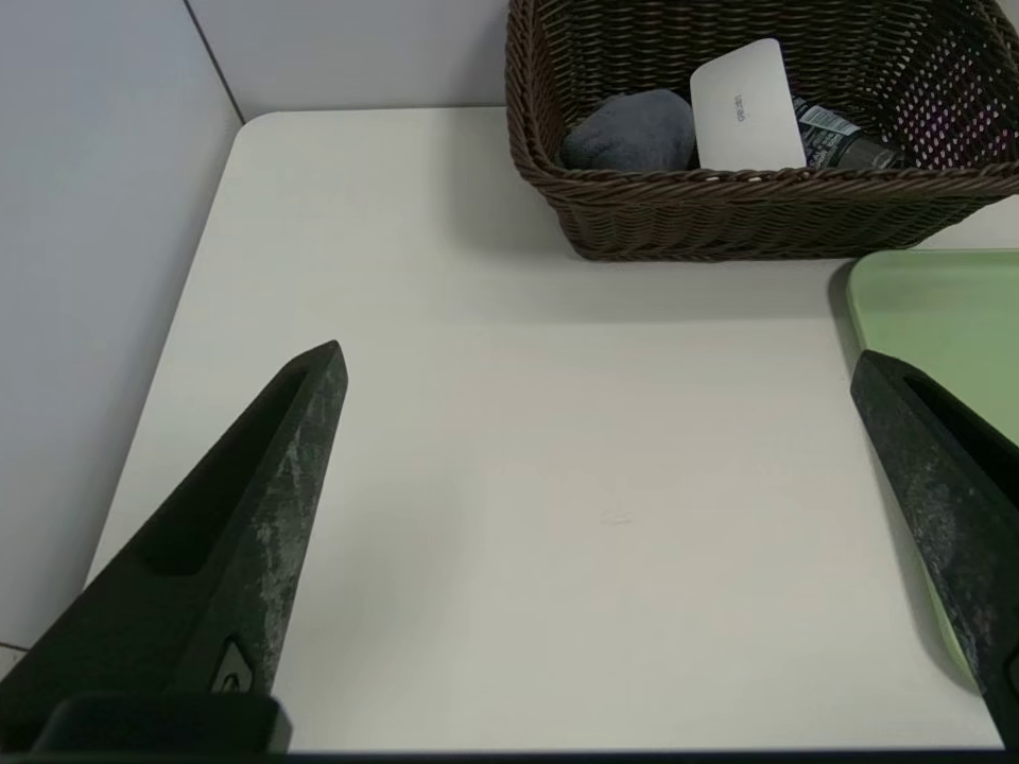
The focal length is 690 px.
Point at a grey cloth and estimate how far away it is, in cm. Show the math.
Pixel: (635, 139)
Opposite edges: (573, 130), (694, 130)
Span in pixels = 694 - 573 = 121 px
Actual span ≈ 8.0 cm
Depth = focal length · actual span / span in pixels = 690 · 8.0 / 121 = 45.6 cm
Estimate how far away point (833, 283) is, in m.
0.441
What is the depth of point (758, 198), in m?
0.358
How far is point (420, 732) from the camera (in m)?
0.311
